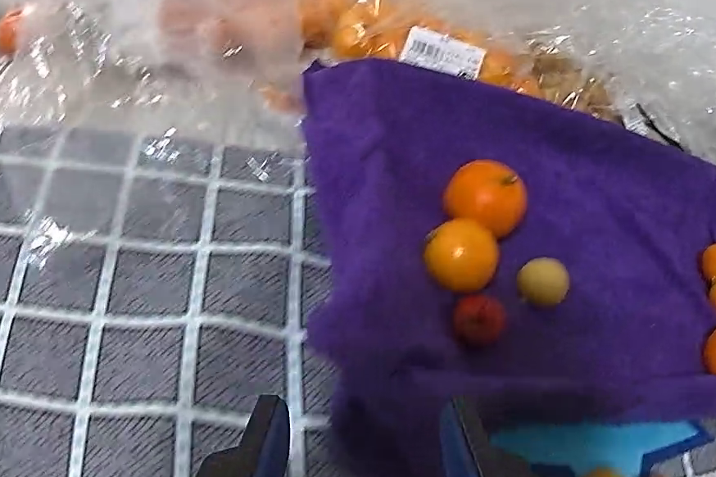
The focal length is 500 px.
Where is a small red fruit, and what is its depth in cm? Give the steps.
Position in the image: (479, 318)
Opposite edges: (479, 294), (479, 346)
Size in pixels = 346 - 294 = 52 px
Physical size ≈ 2.3 cm
Depth = focal length · physical size / size in pixels = 500 · 2.3 / 52 = 22.1 cm
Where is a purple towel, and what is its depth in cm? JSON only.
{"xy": [629, 211], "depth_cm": 31.9}
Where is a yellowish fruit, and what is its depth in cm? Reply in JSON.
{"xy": [543, 280], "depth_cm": 23.7}
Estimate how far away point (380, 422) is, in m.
0.171
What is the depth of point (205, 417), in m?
0.175
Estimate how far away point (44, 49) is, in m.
0.201
